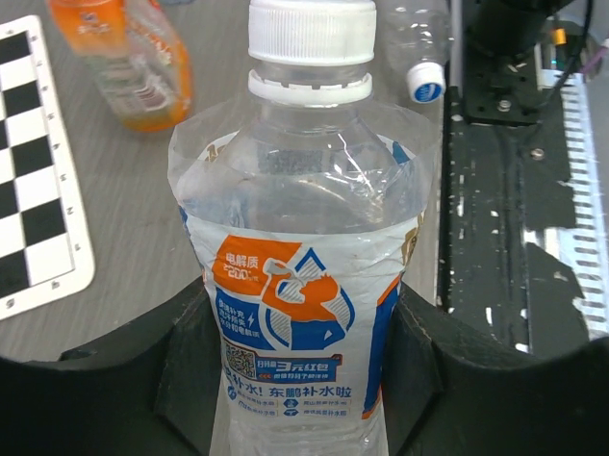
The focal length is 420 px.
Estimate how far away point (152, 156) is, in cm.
39.0
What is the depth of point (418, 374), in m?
0.088
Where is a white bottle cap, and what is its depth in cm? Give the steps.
Location: (426, 73)
Opposite edges: (422, 63), (428, 102)
Apparent span = √((428 - 422)² + (102 - 63)²) = 39 px
True span ≈ 3.4 cm
Depth = focal length · true span / apparent span = 420 · 3.4 / 39 = 36.6 cm
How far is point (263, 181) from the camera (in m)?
0.092
